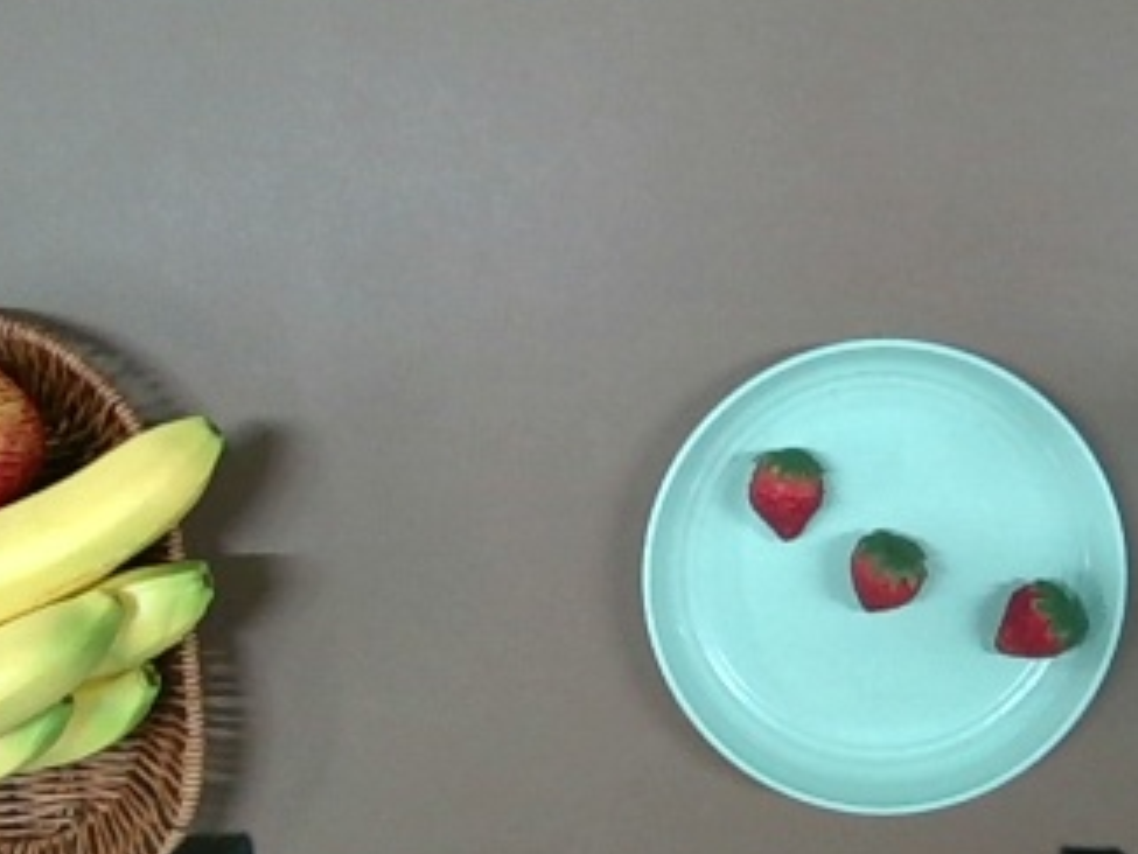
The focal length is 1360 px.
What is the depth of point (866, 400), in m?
0.57
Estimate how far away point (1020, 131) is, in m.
0.57
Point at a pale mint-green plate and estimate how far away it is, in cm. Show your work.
Pixel: (866, 712)
Edges: (716, 747), (1055, 408)
Size in pixels = √((1055 − 716)² + (747 − 408)²) = 479 px
Actual size ≈ 19.9 cm
Depth = focal length × actual size / size in pixels = 1360 × 19.9 / 479 = 56.5 cm
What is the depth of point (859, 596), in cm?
56.2
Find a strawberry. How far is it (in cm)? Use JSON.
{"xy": [789, 481], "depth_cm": 55.0}
